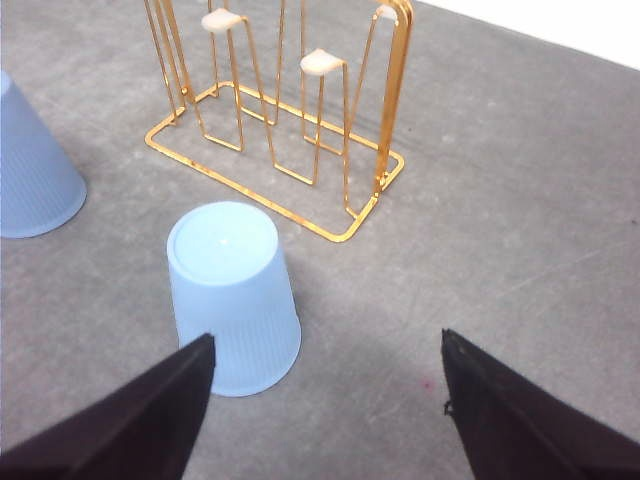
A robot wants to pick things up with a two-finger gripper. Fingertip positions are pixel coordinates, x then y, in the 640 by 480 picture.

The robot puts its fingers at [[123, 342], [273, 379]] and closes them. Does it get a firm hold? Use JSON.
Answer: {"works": false, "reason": "misses"}

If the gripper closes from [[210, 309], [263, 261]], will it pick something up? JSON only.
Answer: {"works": false, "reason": "too_narrow"}

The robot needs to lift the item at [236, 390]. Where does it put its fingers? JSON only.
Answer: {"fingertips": [[153, 300], [301, 270]]}

